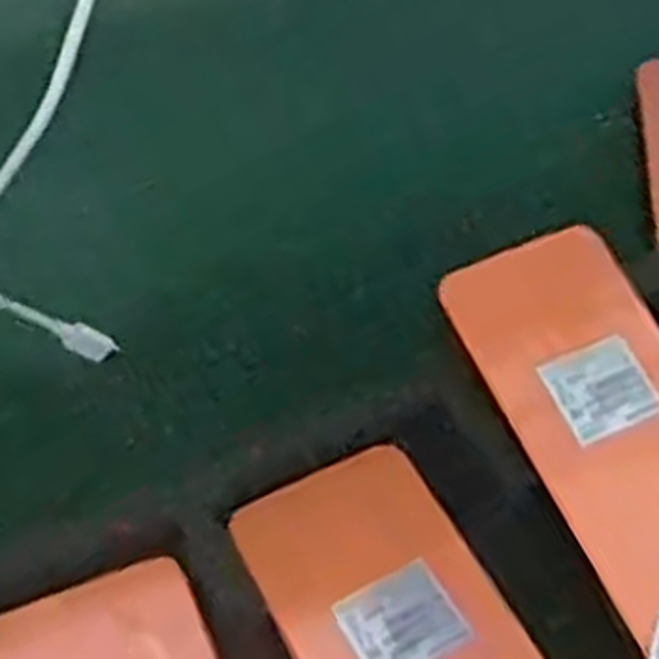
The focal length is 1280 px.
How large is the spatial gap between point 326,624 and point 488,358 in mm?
121

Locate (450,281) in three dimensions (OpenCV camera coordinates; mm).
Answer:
(49, -20, 522)

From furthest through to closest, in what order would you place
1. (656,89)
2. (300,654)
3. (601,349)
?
1. (656,89)
2. (601,349)
3. (300,654)

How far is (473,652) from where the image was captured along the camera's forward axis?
0.458 m

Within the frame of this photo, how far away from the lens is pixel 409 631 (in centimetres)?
46.4

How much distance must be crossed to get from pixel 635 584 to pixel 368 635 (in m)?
0.100

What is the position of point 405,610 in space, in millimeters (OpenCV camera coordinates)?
(27, 100, 468)

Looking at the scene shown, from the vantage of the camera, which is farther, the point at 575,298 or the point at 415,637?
the point at 575,298

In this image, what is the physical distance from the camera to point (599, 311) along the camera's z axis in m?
0.523

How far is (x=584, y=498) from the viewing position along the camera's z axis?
1.614 ft

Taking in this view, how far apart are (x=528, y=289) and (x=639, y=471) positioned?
3.29 inches

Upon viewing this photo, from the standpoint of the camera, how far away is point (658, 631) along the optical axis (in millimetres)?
469

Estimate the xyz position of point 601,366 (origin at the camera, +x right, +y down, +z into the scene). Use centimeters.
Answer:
(10.7, 1.4, 51.1)

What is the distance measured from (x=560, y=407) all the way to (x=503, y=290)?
0.173ft

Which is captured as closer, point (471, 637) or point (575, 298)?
point (471, 637)

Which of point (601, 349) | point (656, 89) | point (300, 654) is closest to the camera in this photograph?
point (300, 654)

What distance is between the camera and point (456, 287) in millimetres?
520

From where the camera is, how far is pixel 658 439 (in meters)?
0.503

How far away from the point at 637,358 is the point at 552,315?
3.7cm

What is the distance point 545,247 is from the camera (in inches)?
20.88

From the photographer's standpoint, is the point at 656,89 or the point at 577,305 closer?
the point at 577,305

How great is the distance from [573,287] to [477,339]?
0.048 m

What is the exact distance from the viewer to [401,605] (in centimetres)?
46.9
